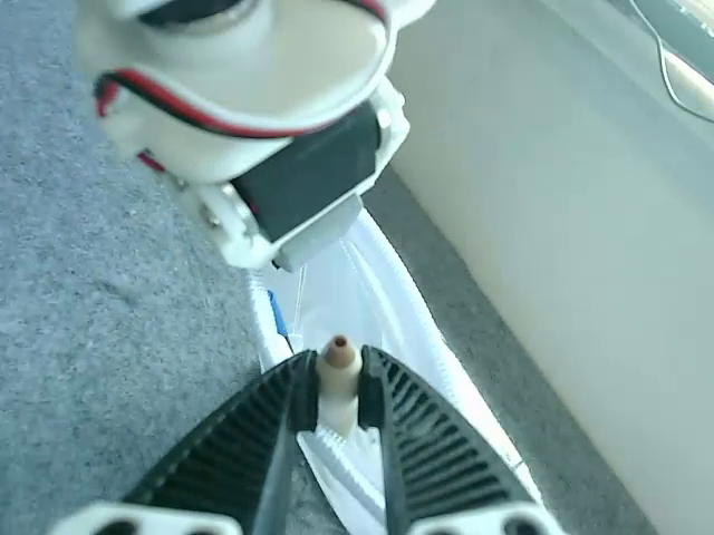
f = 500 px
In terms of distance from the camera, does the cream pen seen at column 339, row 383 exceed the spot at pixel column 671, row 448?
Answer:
No.
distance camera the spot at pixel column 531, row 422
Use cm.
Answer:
44.1 cm from the camera.
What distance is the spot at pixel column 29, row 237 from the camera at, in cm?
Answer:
31.6 cm from the camera.
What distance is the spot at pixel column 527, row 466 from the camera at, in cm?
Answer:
About 40.4 cm from the camera.
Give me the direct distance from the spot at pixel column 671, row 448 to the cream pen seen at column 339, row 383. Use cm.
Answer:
roughly 40.8 cm
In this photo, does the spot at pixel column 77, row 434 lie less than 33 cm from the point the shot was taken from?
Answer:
Yes.
